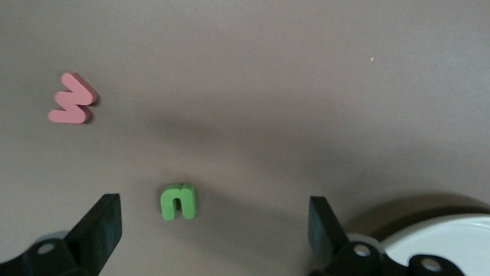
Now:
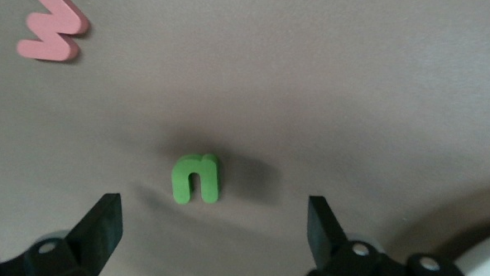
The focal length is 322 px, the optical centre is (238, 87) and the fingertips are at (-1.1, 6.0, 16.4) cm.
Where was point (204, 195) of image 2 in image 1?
[184, 213]
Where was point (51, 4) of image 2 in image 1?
[71, 85]
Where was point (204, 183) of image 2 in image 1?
[183, 205]
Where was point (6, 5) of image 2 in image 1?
[39, 86]
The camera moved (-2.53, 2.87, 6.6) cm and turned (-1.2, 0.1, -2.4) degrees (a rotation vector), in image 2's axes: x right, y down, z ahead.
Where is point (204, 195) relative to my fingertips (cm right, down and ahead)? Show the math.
Match in image 1: (184, 213)
Lens distortion: small
Without the rotation = (184, 213) rotated by (1.2, -0.1, 2.4) degrees = (179, 203)
Shift in x = 179 - 204 = -25 px
Pixels from centre = 179 - 238 = -59 px
Depth = (focal length * move right - pixels from centre * move ahead) / shift = (322 * (-2.53) - (-59) * 6.6) / (-25) = (-814.66 - (-389.4)) / (-25) = -425.26 / (-25) = 17.0 cm
Right of the camera = (x - centre x) * depth / focal length = (204 - 238) * 17.0 / 322 = -1.8 cm
Down from the camera = (y - centre y) * depth / focal length = (195 - 87) * 17.0 / 322 = 5.7 cm
Offset = (right, down, depth) - fingertips = (-1.8, 5.7, 17.0) - (-1.1, 6.0, 16.4) = (-0.7, -0.3, 0.6) cm
Is that point where the fingertips would close? maybe
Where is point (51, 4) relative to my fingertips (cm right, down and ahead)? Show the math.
Match in image 1: (71, 85)
Lens distortion: small
Without the rotation = (71, 85) rotated by (1.2, -0.1, 2.4) degrees = (71, 71)
Shift in y = 71 - 4 = 67 px
Pixels from centre = 71 - 87 = -16 px
Depth = (focal length * move down - pixels from centre * move ahead) / shift = (322 * 2.87 - (-16) * 6.6) / 67 = (924.14 - (-105.6)) / 67 = 1029.74 / 67 = 15.4 cm
Right of the camera ~ -9.1 cm
Down from the camera ~ -4.0 cm
Offset = (right, down, depth) - fingertips = (-9.1, -4.0, 15.4) - (-1.1, 6.0, 16.4) = (-8.0, -10.0, -1.0) cm
Is that point where the fingertips would close? no
